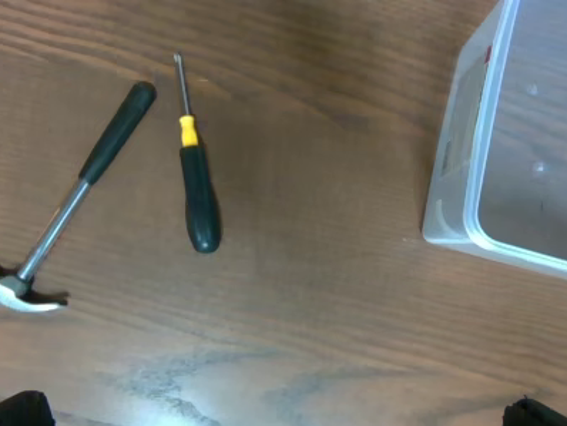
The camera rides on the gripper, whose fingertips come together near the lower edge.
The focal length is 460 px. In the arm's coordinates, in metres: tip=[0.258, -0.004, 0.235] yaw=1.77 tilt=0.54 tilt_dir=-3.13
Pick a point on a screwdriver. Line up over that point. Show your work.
Screwdriver: pixel (201, 208)
Where the gripper would land: (240, 328)
Gap right in the image ≈ -0.030 m
Gap up in the image ≈ 0.086 m
Image right, in the arm's axes = (cos(yaw), sin(yaw)) = (cos(1.77), sin(1.77)) = (-0.198, 0.980)
Image up, in the arm's axes = (-sin(yaw), cos(yaw)) = (-0.980, -0.198)
Move = gap right · image right + gap up · image up = -0.030 · (-0.198, 0.980) + 0.086 · (-0.980, -0.198) = (-0.078, -0.046) m
New position = tip + move = (0.258, -0.004) + (-0.078, -0.046) = (0.180, -0.050) m
Length of the move = √((-0.078)² + (-0.046)²) = 0.091 m
Lined up before moving (within 0.02 m)? 0.091 ≥ 0.02, so no
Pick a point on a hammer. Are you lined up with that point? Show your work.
Hammer: pixel (9, 282)
Where the gripper would land: (240, 328)
Gap right in the image ≈ -0.160 m
Gap up in the image ≈ 0.031 m
Image right, in the arm's axes = (cos(yaw), sin(yaw)) = (cos(1.77), sin(1.77)) = (-0.198, 0.980)
Image up, in the arm's axes = (-sin(yaw), cos(yaw)) = (-0.980, -0.198)
Move = gap right · image right + gap up · image up = -0.160 · (-0.198, 0.980) + 0.031 · (-0.980, -0.198) = (0.001, -0.163) m
New position = tip + move = (0.258, -0.004) + (0.001, -0.163) = (0.259, -0.167) m
Length of the move = √(0.001² + (-0.163)²) = 0.163 m
Lined up (within 0.02 m)? 0.163 ≥ 0.02, so no
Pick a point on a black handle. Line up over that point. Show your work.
Black handle: pixel (141, 97)
Where the gripper would land: (240, 328)
Gap right in the image ≈ -0.075 m
Gap up in the image ≈ 0.166 m
Image right, in the arm's axes = (cos(yaw), sin(yaw)) = (cos(1.77), sin(1.77)) = (-0.198, 0.980)
Image up, in the arm's axes = (-sin(yaw), cos(yaw)) = (-0.980, -0.198)
Move = gap right · image right + gap up · image up = -0.075 · (-0.198, 0.980) + 0.166 · (-0.980, -0.198) = (-0.148, -0.106) m
New position = tip + move = (0.258, -0.004) + (-0.148, -0.106) = (0.110, -0.110) m
Length of the move = √((-0.148)² + (-0.106)²) = 0.182 m
Lined up before moving (within 0.02 m)? 0.182 ≥ 0.02, so no
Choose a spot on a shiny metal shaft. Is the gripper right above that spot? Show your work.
Shiny metal shaft: pixel (74, 198)
Where the gripper would land: (240, 328)
Gap right in the image ≈ -0.120 m
Gap up in the image ≈ 0.092 m
Image right, in the arm's axes = (cos(yaw), sin(yaw)) = (cos(1.77), sin(1.77)) = (-0.198, 0.980)
Image up, in the arm's axes = (-sin(yaw), cos(yaw)) = (-0.980, -0.198)
Move = gap right · image right + gap up · image up = -0.120 · (-0.198, 0.980) + 0.092 · (-0.980, -0.198) = (-0.066, -0.136) m
New position = tip + move = (0.258, -0.004) + (-0.066, -0.136) = (0.192, -0.140) m
Length of the move = √((-0.066)² + (-0.136)²) = 0.151 m
Lined up (within 0.02 m)? 0.151 ≥ 0.02, so no
